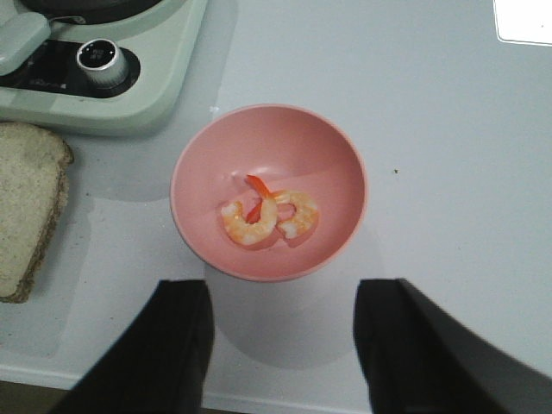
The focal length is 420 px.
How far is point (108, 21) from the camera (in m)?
0.352
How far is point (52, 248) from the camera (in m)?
0.334
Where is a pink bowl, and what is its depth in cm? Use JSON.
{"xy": [285, 144], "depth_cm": 33.3}
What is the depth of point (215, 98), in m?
0.392
